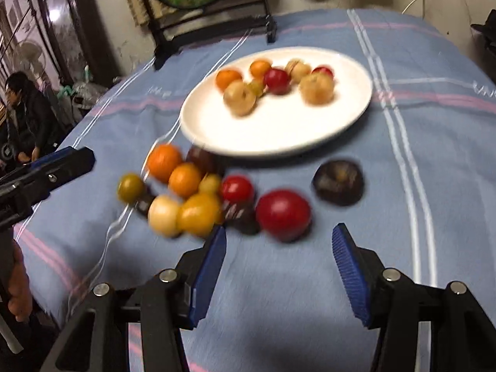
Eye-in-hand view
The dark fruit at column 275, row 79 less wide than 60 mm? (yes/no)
yes
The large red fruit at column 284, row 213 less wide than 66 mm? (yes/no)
yes
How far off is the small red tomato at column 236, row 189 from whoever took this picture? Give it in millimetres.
206 mm
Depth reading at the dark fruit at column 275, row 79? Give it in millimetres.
308 mm
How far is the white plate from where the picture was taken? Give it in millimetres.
285 mm
